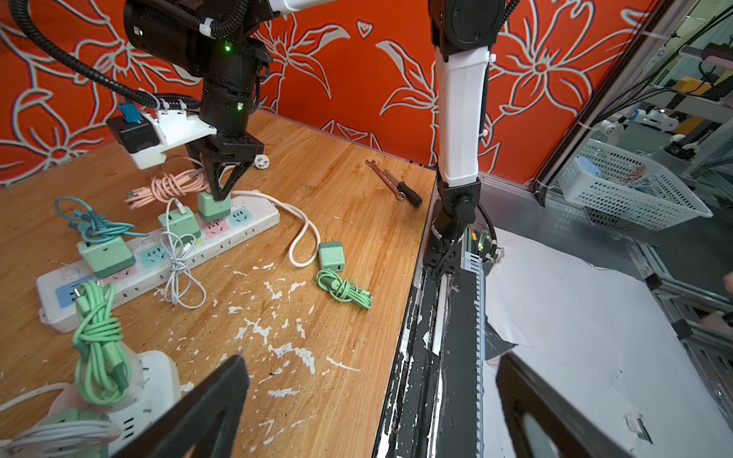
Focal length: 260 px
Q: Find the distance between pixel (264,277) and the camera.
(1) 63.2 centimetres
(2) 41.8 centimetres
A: 2
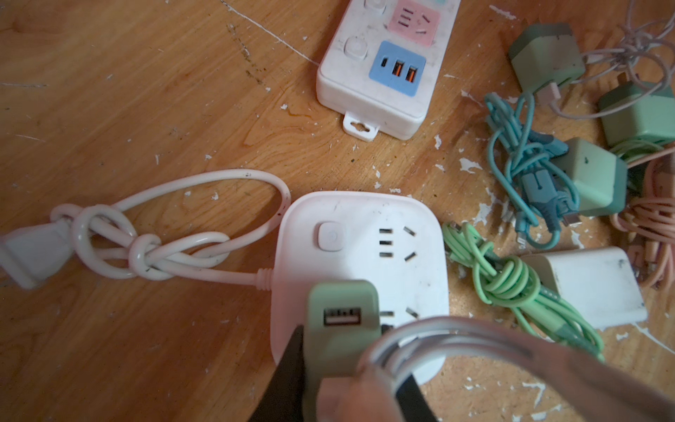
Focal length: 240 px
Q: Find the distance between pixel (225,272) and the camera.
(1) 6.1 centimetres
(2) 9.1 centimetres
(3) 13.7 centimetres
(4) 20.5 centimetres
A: 3
